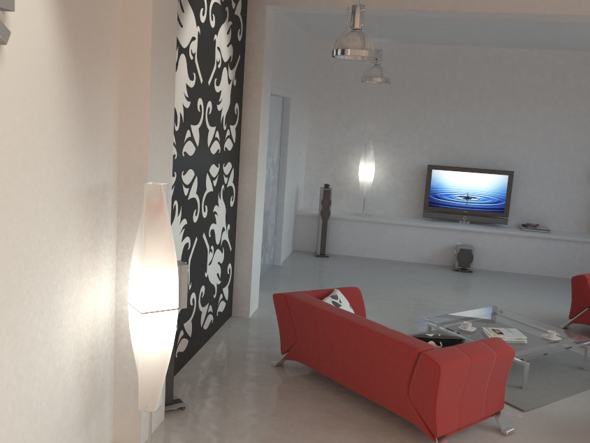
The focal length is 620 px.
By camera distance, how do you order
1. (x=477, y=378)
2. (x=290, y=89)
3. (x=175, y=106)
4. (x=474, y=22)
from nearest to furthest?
(x=477, y=378) → (x=175, y=106) → (x=474, y=22) → (x=290, y=89)

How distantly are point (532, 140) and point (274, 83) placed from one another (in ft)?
15.4

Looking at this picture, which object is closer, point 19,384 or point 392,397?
point 19,384

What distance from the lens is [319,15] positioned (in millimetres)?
7879

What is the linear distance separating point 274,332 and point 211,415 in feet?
6.24

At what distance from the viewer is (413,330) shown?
6758 millimetres

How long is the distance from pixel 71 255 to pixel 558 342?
4.49 meters

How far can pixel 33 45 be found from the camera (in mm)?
2862

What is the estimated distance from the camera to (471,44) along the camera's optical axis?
9715mm

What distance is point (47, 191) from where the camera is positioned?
3085mm

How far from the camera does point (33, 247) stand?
3.02 metres

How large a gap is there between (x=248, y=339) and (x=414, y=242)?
4638mm

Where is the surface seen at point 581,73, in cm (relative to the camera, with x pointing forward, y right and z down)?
(975, 450, -232)

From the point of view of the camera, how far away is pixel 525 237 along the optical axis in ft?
31.9

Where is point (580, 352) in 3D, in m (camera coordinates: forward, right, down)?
(6.41, 2.95, 1.35)

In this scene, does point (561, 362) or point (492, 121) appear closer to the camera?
point (561, 362)

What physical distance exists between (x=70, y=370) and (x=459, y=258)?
23.7 feet

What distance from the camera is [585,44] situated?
893cm

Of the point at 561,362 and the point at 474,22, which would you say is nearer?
the point at 561,362

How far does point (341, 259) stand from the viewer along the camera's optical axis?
994cm

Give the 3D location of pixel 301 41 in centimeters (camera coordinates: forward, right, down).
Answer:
(938, 11, -273)

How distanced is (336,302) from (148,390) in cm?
204

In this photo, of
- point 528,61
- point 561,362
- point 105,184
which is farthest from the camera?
point 528,61
